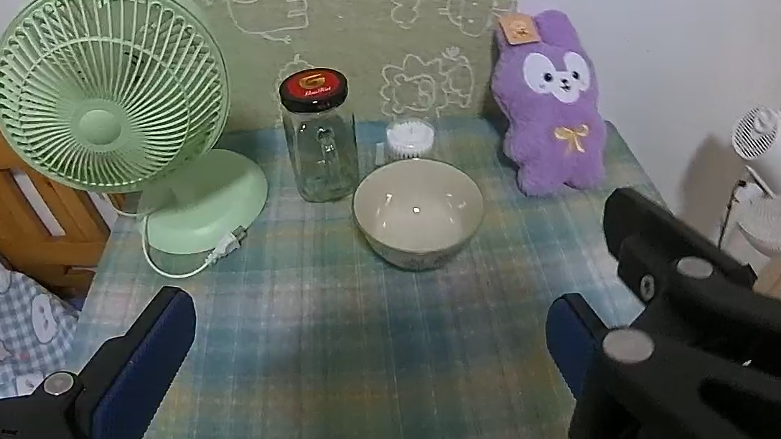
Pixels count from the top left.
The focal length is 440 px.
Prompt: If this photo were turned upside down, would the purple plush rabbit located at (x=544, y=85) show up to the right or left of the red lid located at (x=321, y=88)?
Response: left

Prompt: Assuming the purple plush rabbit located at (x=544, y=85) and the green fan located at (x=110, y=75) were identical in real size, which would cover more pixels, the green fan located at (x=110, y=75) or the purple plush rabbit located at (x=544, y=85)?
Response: the green fan

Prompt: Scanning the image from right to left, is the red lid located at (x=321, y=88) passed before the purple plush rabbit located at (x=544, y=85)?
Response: no

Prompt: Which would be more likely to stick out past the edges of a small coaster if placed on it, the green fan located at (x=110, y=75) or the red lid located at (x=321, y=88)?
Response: the green fan

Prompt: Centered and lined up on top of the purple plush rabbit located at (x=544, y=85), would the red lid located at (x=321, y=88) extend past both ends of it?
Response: no

